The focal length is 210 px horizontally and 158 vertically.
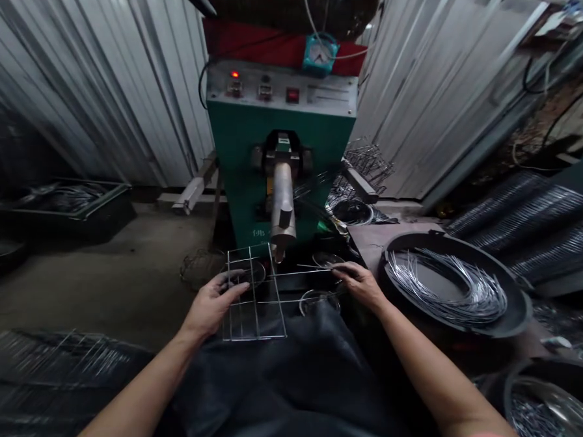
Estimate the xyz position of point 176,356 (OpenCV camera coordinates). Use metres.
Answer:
(-0.148, 0.238, 0.281)

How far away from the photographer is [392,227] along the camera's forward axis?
85.3cm

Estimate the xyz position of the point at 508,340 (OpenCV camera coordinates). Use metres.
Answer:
(0.562, 0.420, 0.496)

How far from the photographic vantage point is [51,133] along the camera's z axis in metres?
1.12

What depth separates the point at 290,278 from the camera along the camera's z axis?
3.292 feet

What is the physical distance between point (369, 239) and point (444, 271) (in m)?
0.27

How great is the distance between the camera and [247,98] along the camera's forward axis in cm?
47.1

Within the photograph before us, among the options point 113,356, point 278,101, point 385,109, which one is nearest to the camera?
point 278,101

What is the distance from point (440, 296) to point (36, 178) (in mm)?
2737

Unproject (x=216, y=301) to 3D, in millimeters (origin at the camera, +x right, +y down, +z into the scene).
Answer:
(-114, 170, 327)

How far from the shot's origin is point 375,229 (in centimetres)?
82.8

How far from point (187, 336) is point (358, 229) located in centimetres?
69.5

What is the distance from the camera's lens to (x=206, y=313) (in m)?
0.31

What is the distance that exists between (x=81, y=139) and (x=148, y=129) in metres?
0.35

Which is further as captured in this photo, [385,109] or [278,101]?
[385,109]

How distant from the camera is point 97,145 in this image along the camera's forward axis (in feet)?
3.79

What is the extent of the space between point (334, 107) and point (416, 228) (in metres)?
0.71

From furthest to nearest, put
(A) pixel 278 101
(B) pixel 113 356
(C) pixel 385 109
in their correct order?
(C) pixel 385 109, (B) pixel 113 356, (A) pixel 278 101

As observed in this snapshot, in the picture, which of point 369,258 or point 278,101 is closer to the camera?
point 278,101

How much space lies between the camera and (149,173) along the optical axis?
131.6cm

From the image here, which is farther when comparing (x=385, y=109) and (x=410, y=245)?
(x=385, y=109)

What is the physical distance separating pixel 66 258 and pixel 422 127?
2194 millimetres

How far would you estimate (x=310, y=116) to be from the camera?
494mm
